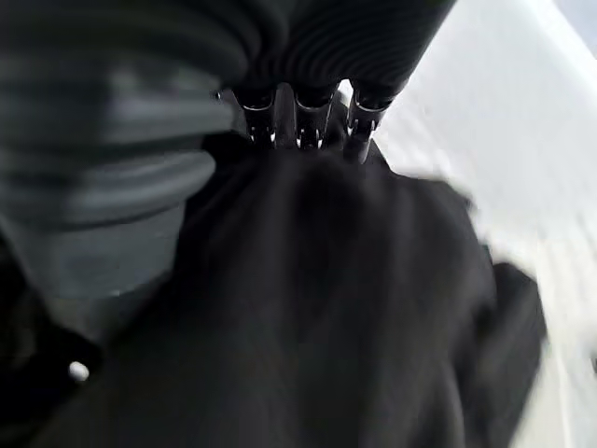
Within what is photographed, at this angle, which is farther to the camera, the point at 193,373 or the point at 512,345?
the point at 512,345

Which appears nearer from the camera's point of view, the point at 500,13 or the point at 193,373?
the point at 193,373

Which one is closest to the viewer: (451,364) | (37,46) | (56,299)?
(37,46)

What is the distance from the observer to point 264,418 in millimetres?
69

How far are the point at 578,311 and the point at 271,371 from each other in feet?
0.484

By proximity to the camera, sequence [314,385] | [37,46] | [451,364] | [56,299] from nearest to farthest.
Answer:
1. [37,46]
2. [56,299]
3. [314,385]
4. [451,364]

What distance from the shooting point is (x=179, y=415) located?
62mm

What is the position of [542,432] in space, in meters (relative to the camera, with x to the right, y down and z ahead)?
(0.099, 0.075, 0.111)

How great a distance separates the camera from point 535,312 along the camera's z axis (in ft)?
0.450

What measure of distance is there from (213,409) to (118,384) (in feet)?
0.069

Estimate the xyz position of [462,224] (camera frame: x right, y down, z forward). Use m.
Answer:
(0.081, -0.006, 0.135)

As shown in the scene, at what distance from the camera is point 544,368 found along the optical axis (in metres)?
0.124

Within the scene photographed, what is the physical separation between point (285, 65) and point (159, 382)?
0.080 m

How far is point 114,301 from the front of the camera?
6.4 cm

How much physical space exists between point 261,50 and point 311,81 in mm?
22

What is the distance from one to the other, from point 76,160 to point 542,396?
173 millimetres

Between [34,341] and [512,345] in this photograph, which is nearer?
[34,341]

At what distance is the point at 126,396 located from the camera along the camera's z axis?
0.205ft

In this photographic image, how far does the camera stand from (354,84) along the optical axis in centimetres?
9.5

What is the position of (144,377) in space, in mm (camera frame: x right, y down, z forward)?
(-31, 31, 65)

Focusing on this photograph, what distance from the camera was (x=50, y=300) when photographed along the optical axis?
0.203 ft

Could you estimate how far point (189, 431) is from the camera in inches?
2.39

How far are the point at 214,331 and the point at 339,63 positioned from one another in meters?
0.073
